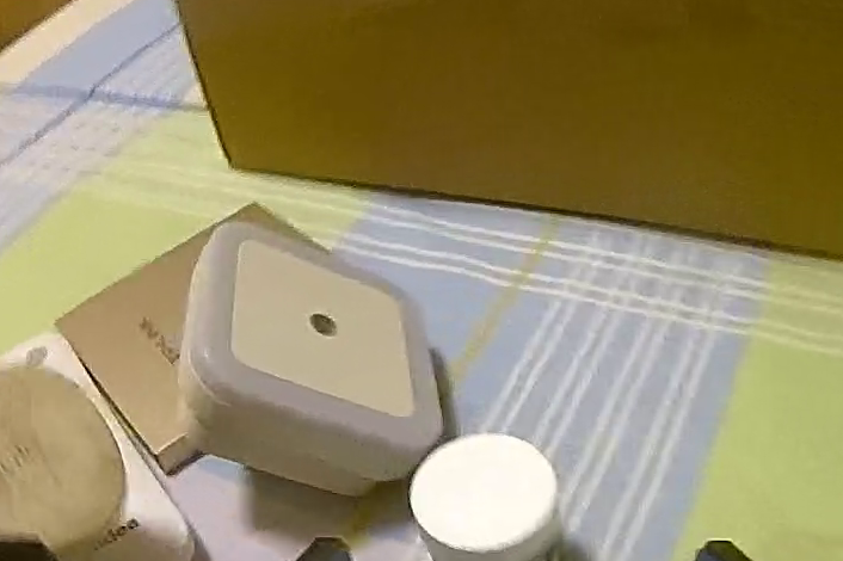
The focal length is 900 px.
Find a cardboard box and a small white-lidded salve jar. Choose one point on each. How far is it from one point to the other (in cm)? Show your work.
Cardboard box: at (837, 6), depth ≈ 21.6 cm
Small white-lidded salve jar: at (486, 518), depth ≈ 18.0 cm
Gap in the image plane ≈ 15.5 cm
Depth gap = 21.6 - 18.0 = 3.6 cm
Distance = √(gap in the image plane² + depth gap²) = √(15.5² + 3.6²) = 15.9 cm
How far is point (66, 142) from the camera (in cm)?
39.2
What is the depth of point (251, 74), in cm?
30.8
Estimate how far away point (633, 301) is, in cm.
27.3
